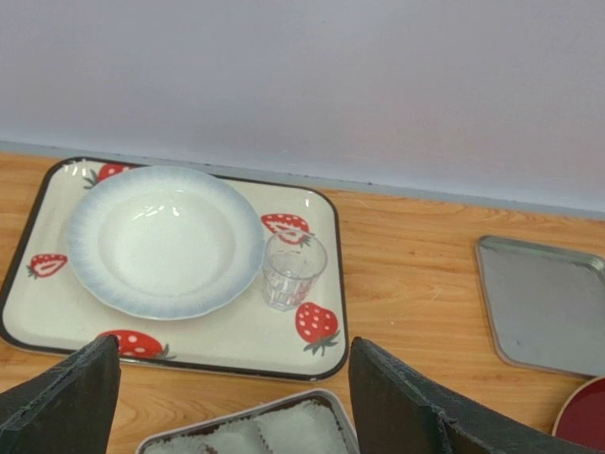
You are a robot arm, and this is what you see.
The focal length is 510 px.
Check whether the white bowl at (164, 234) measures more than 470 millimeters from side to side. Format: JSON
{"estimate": false}
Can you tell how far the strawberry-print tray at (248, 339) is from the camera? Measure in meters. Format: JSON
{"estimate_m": 0.531}
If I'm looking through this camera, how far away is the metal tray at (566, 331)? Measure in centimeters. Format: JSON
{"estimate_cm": 59.7}
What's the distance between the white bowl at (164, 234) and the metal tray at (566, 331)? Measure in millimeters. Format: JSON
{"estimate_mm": 483}
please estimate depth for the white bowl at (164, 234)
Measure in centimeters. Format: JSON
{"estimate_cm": 57.5}
